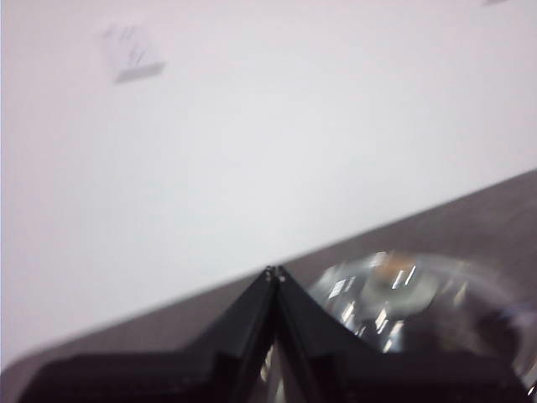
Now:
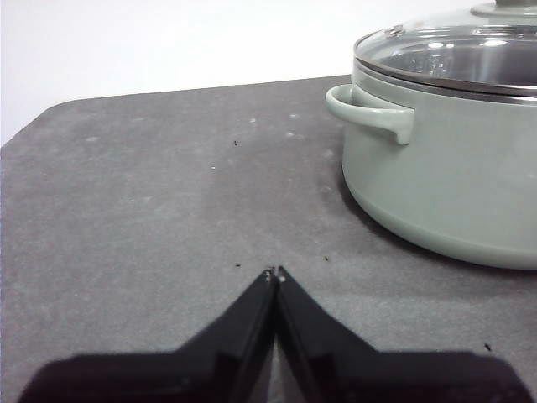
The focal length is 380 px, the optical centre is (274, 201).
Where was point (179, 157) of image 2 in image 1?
out of view
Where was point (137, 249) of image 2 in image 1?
out of view
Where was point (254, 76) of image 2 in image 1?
[198, 285]
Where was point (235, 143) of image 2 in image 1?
hidden
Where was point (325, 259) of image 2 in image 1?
out of view
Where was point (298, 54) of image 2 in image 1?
[232, 257]
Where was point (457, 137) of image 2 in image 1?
out of view
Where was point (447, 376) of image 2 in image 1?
on the gripper
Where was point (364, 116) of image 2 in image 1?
out of view
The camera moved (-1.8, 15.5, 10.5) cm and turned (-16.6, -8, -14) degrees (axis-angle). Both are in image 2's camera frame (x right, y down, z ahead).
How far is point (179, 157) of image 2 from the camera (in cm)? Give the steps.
Match in image 1: out of view, so can't triangulate
Depth: about 49.0 cm
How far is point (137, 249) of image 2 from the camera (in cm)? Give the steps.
Match in image 1: out of view, so can't triangulate
Depth: about 33.7 cm
